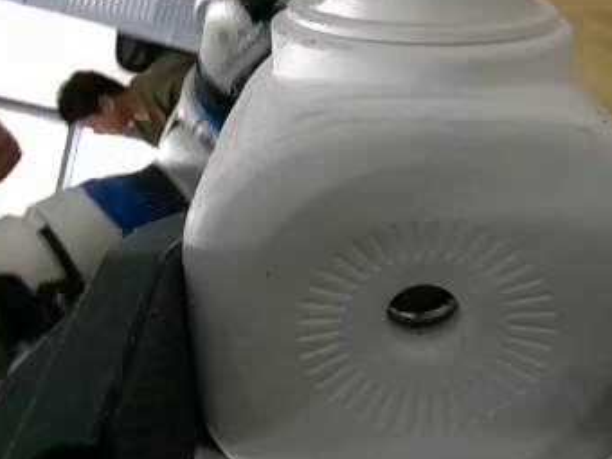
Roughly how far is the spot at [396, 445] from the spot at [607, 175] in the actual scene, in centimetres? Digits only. 4.2
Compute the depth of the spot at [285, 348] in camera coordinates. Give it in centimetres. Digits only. 8.2
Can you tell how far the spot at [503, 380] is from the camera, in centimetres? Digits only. 8.5
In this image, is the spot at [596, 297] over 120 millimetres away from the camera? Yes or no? No.
